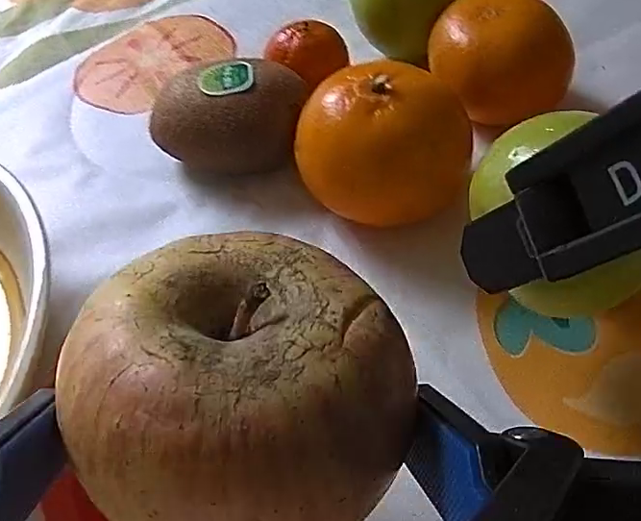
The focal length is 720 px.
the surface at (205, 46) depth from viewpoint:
346 mm
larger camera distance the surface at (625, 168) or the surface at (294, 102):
the surface at (294, 102)
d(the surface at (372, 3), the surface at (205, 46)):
95 mm
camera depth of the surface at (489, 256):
153 mm
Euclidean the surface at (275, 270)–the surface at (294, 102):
146 mm
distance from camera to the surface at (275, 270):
135 mm
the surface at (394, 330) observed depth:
132 mm
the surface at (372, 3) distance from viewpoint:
297 mm
